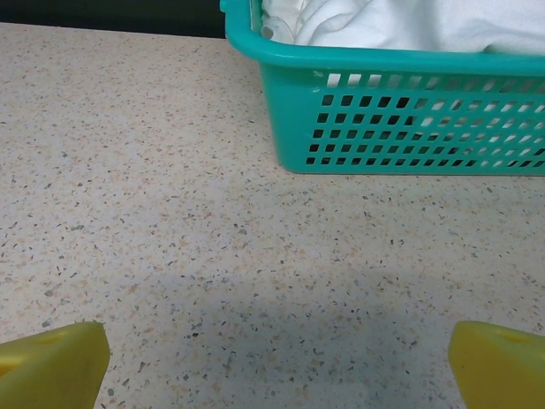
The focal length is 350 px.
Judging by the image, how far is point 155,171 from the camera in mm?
248

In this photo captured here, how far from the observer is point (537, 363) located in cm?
6.6

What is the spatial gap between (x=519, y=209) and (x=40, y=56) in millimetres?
453

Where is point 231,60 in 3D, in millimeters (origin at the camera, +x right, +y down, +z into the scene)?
(-43, -152, 368)

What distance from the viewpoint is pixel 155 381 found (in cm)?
15.6

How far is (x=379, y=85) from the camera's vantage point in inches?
7.12

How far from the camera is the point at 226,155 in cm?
26.4

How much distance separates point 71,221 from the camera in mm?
214

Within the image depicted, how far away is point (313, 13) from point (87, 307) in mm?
244

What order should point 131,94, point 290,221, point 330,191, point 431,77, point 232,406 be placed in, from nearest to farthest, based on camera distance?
point 232,406 < point 431,77 < point 290,221 < point 330,191 < point 131,94

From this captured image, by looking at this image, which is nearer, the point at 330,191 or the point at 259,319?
the point at 259,319

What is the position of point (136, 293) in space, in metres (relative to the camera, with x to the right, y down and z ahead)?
(-0.073, 0.048, 0.185)

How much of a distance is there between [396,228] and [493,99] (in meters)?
0.09

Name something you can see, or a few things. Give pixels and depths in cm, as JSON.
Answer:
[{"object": "basket wall", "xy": [412, 110], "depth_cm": 19.8}]

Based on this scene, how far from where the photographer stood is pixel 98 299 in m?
0.18

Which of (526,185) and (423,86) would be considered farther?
(526,185)

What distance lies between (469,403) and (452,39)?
0.17m

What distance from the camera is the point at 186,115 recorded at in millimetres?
296
